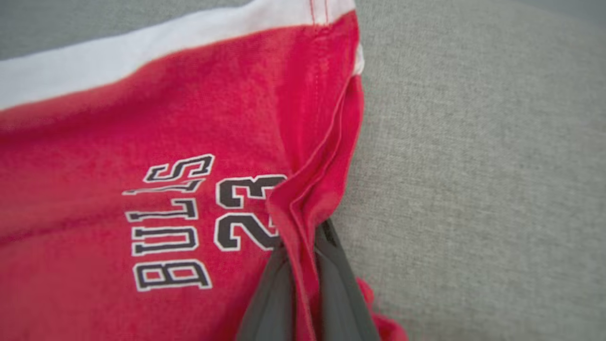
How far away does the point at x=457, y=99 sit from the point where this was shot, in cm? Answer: 10.3 centimetres
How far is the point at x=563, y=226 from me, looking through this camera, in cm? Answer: 8.3 centimetres
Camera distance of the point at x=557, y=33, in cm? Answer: 10.5 centimetres
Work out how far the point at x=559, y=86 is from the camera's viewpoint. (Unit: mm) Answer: 97 millimetres
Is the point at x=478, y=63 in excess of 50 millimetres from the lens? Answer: yes
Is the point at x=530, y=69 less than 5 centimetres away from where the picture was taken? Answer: no
